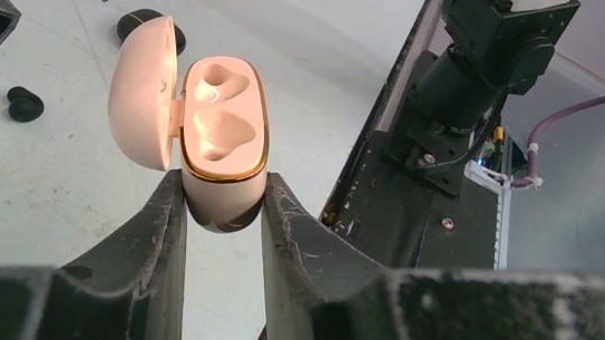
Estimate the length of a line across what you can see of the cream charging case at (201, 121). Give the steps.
Actual span ~ 5.1 cm
Edges: (122, 47), (266, 182)
Apparent span = sqrt((266 - 122)**2 + (182 - 47)**2) = 197 px
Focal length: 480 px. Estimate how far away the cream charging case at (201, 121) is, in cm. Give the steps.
Depth = focal length * actual span / apparent span = 480 * 5.1 / 197 = 12.4 cm
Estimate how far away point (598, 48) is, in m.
0.645
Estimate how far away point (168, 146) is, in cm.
11.8
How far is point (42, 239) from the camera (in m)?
0.263
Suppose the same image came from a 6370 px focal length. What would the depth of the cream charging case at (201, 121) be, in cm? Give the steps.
Depth = focal length * actual span / apparent span = 6370 * 5.1 / 197 = 164.9 cm
